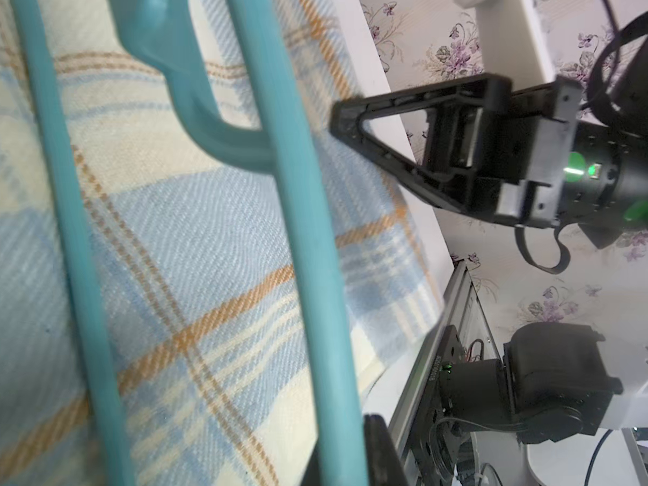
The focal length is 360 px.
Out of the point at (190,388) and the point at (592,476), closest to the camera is the point at (190,388).
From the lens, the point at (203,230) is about 5.6 inches away.
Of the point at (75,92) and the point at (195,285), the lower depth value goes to the point at (75,92).
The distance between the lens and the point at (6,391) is 3.6 inches.
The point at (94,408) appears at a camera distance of 4.2 inches.
